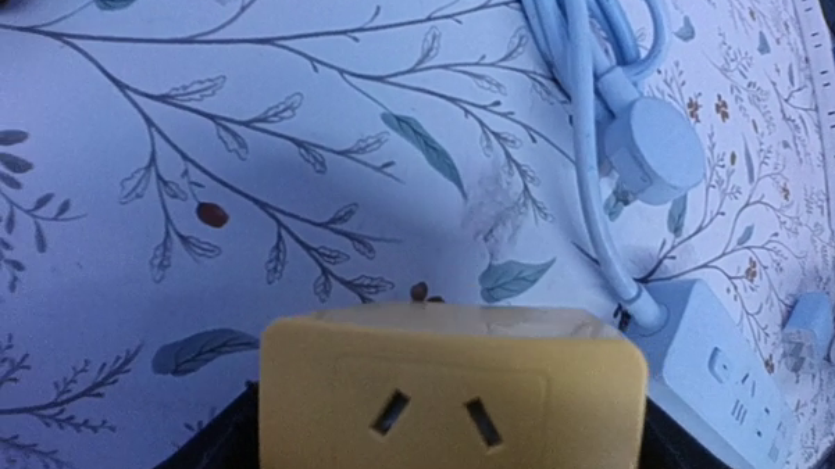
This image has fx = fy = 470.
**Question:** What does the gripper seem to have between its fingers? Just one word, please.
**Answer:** Adapter

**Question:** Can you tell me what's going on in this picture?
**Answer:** A yellow block with two dark slots sits at the bottom of the view, above a pale surface printed with leaves and branches, with a coiled white cable and a white boxy device on the right.

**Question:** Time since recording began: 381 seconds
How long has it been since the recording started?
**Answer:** It has been 381 seconds since the recording began.

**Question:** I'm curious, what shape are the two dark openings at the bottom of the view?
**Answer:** Short, slanted rectangles

